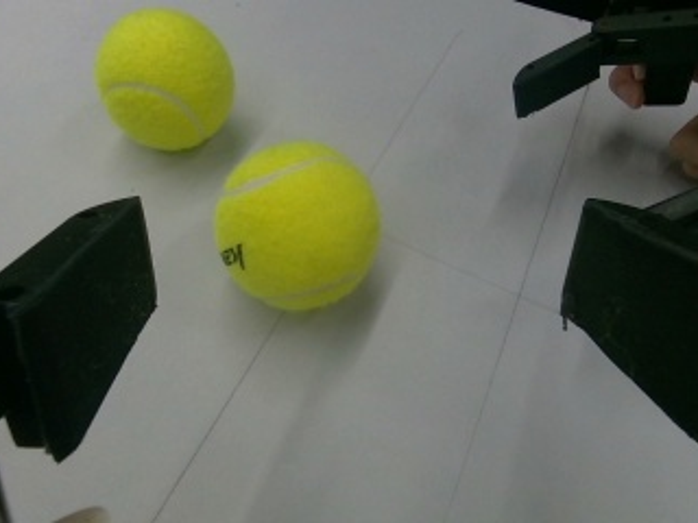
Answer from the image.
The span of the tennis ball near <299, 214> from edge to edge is 6.2 cm.
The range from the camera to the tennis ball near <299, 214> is 16.4 cm.
